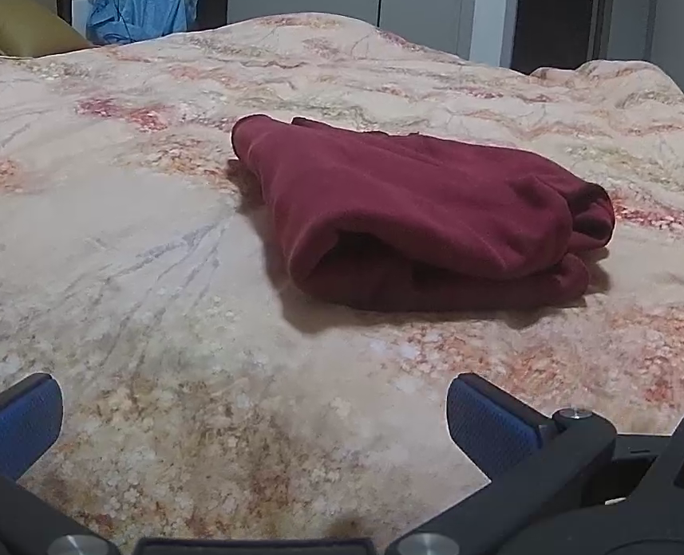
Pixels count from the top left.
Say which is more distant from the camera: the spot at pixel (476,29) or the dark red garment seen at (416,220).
The spot at pixel (476,29).

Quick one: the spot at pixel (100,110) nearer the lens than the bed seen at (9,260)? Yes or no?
No.

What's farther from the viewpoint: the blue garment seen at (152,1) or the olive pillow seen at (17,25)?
The blue garment.

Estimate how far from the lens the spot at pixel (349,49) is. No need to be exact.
1.6m.

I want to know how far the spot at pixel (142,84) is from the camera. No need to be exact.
0.9m.

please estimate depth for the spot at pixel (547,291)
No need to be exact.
0.4m.

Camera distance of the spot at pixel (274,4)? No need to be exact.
2.9m.

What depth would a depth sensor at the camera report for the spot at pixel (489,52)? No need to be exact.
2.9m.

